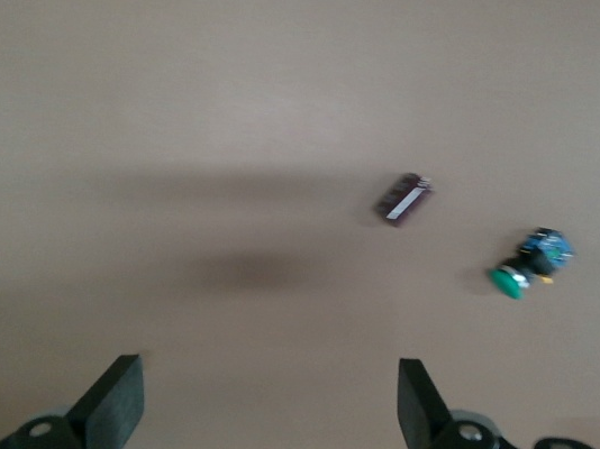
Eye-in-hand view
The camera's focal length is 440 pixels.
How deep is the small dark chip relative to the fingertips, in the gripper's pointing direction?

Approx. 263 mm.

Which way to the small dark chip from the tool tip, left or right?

I'm going with right.

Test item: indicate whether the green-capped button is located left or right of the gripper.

That's right.

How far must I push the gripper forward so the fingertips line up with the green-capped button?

Roughly 275 mm.

